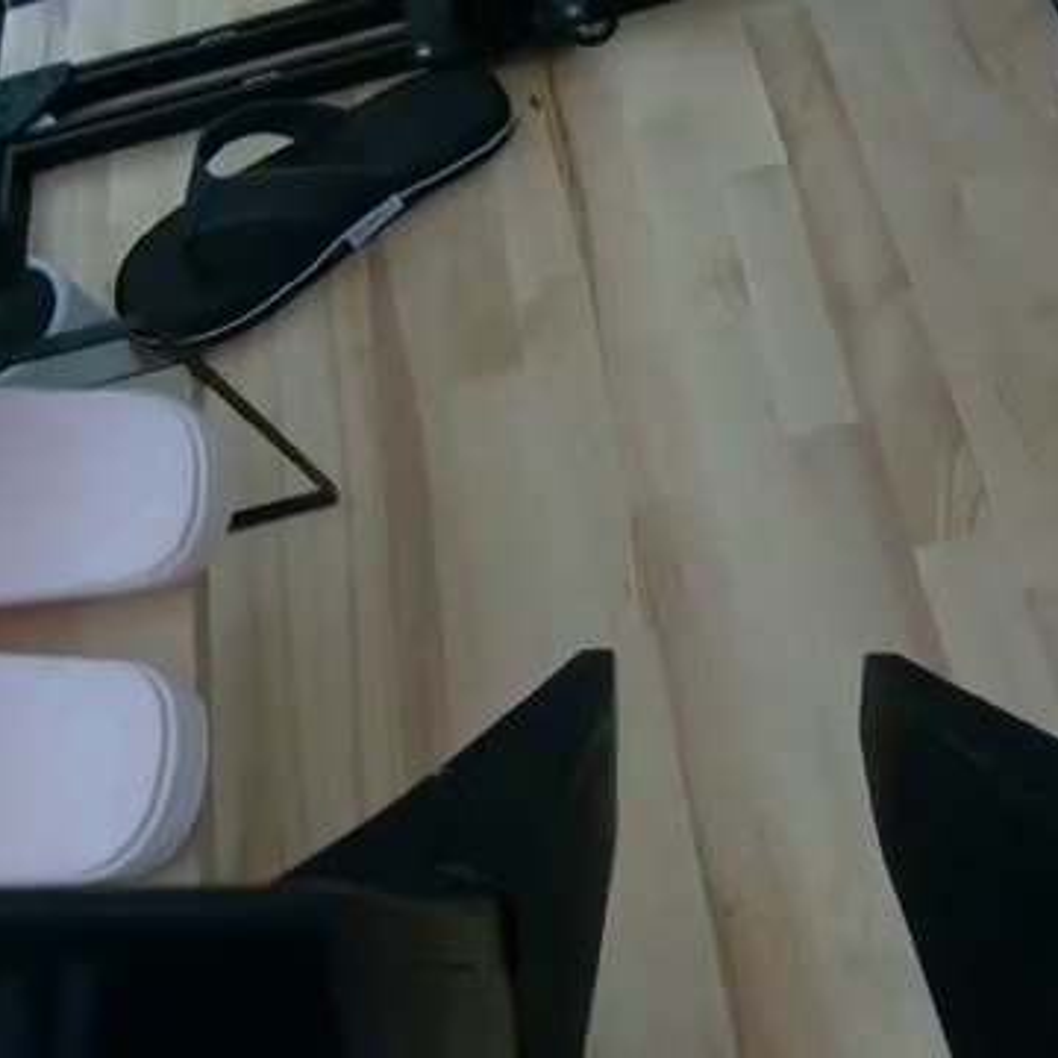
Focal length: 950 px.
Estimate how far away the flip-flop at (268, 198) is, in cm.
63.1
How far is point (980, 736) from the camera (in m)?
0.082
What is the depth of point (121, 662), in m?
0.358
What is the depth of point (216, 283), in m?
0.596
